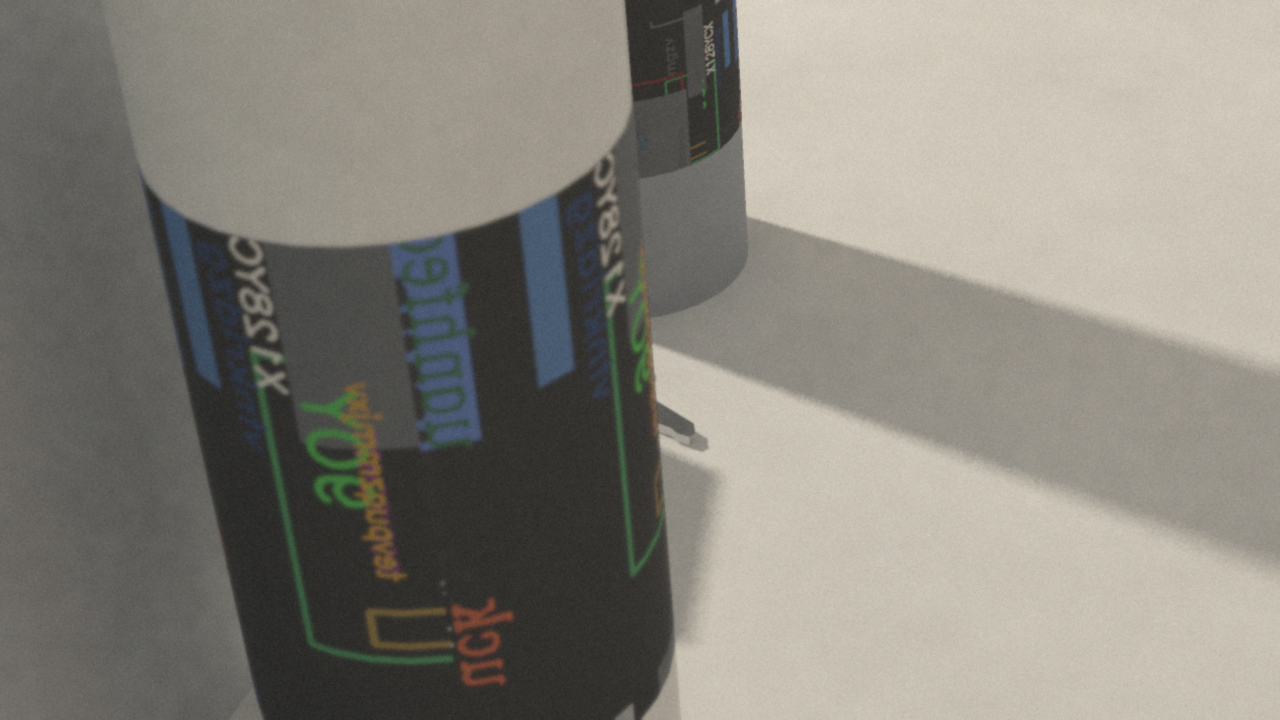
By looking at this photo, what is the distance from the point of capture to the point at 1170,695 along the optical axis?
1.485 ft

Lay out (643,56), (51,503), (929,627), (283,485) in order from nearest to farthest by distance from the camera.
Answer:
(283,485) → (51,503) → (929,627) → (643,56)

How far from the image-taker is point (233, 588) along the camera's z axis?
39.2cm

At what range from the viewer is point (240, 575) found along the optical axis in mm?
381

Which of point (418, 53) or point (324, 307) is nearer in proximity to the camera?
point (418, 53)

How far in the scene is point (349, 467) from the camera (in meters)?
0.347

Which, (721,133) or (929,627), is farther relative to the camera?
(721,133)

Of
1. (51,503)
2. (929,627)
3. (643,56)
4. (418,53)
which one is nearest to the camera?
(418,53)

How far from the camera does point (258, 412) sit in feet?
1.141

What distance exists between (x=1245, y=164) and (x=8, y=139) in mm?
359

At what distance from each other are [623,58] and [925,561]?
182mm

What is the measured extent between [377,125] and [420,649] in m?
0.095

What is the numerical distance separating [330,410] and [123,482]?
0.289ft

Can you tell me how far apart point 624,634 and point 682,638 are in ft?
0.299

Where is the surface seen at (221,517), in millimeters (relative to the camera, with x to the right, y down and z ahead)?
(-68, 26, 378)

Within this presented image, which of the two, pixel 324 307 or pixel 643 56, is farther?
pixel 643 56

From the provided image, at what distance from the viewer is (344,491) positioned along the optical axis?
1.149 ft

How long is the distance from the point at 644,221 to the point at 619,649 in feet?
0.621

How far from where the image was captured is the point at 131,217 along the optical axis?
403 mm

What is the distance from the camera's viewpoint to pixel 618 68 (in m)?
0.340

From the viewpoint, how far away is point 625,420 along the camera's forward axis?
1.203 feet

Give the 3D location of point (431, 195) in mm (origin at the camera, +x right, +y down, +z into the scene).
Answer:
(-29, -23, 321)

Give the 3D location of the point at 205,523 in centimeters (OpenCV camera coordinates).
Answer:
(-8.3, 3.1, 44.4)
